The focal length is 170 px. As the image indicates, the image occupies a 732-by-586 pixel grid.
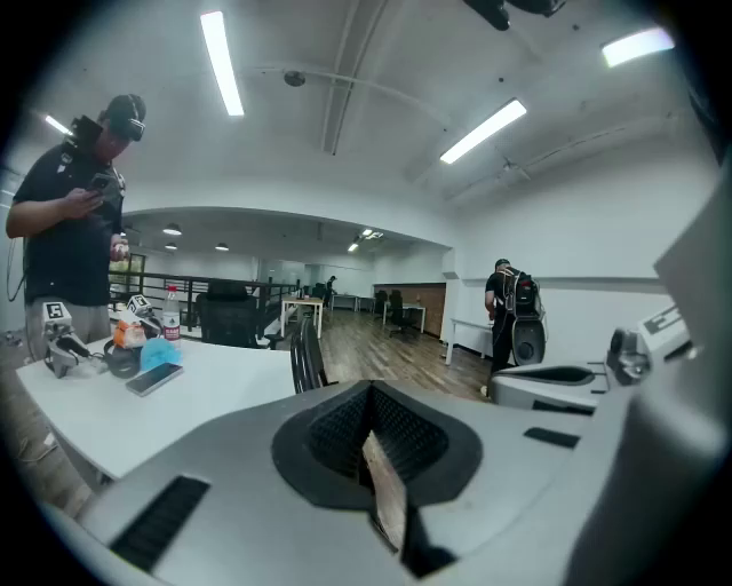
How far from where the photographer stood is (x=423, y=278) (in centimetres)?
497.6

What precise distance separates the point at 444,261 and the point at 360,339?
2645 mm

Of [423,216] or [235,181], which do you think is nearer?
[235,181]

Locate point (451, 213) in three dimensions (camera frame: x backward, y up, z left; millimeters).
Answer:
(-3516, 1903, -1933)

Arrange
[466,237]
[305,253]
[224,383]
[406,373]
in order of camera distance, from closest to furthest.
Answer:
[224,383], [406,373], [466,237], [305,253]

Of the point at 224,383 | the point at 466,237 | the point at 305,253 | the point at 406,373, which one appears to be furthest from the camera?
the point at 305,253

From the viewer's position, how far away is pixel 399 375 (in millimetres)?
2136

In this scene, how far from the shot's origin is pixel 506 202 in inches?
95.71

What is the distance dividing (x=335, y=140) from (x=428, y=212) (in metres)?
2.266

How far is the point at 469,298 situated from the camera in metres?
3.321

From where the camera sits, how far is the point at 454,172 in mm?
2606

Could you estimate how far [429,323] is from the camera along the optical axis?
4.586 m

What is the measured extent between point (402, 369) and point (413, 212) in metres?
2.932

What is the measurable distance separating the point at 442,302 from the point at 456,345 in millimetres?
1148

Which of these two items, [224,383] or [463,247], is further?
[463,247]

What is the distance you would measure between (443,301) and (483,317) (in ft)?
4.172

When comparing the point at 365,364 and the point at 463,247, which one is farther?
the point at 463,247

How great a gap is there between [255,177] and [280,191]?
562 mm

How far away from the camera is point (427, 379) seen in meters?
2.061

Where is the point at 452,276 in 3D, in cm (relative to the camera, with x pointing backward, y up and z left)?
(-369.5, 44.9, -194.9)

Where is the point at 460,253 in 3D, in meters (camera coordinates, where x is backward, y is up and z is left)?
(-3.538, 0.956, -2.092)

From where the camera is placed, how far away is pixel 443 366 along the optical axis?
2.464m

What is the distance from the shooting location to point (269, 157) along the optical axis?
2.357 meters
